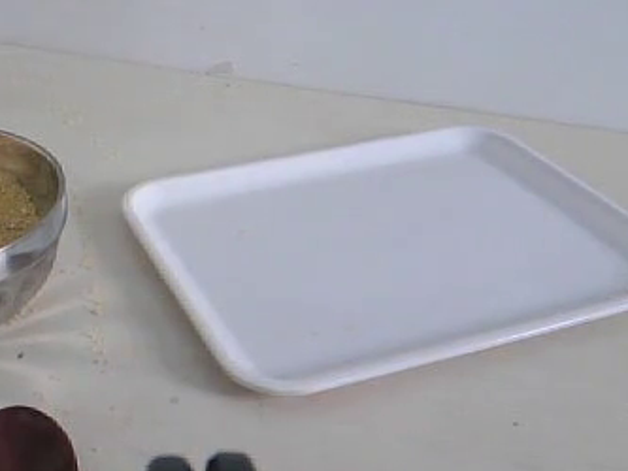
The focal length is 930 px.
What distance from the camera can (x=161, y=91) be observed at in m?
0.673

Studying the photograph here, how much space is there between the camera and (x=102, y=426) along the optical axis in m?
0.376

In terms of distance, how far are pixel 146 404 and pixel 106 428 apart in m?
0.022

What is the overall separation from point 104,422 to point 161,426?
0.024 metres

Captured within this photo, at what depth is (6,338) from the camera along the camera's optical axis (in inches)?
16.51

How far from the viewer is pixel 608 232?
538 millimetres

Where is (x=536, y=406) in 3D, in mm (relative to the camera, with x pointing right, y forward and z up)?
(95, 413, -74)

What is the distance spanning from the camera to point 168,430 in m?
0.378

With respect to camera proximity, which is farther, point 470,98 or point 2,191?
point 470,98

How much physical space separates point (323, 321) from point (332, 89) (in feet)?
0.943

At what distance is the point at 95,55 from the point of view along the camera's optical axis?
2.375 ft

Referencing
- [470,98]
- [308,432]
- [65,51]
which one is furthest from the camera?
[65,51]

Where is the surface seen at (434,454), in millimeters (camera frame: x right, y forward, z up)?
(48, 381, -89)

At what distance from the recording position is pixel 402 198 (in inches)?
21.91

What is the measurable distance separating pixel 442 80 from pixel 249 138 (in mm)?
150

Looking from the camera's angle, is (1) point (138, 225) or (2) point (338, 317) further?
(1) point (138, 225)

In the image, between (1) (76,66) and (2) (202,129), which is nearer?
(2) (202,129)

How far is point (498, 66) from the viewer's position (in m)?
0.660

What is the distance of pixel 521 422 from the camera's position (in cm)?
40.3

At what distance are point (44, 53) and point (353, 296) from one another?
0.387m

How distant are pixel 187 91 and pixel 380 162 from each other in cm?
16.8

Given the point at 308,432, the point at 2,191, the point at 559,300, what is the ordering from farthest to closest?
the point at 559,300
the point at 2,191
the point at 308,432

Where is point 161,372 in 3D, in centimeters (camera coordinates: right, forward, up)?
(-6.8, 40.9, -6.1)
